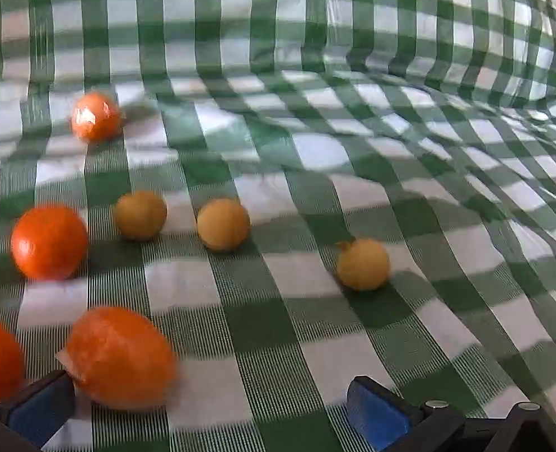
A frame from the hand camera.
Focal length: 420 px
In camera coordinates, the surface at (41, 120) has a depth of thirty centimetres.
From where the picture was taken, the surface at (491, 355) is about sixteen centimetres away.
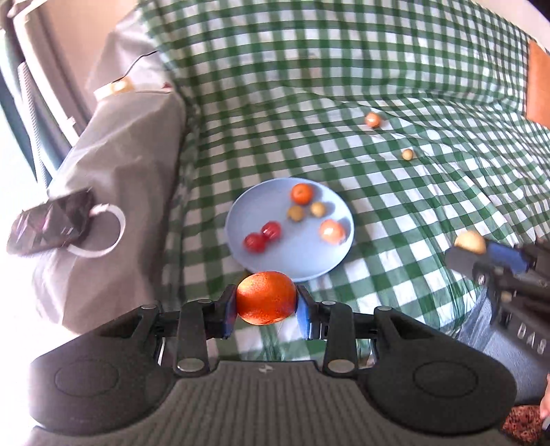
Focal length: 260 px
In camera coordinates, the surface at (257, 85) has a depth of fifty-nine centimetres.
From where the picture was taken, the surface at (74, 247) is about twenty-three centimetres away.
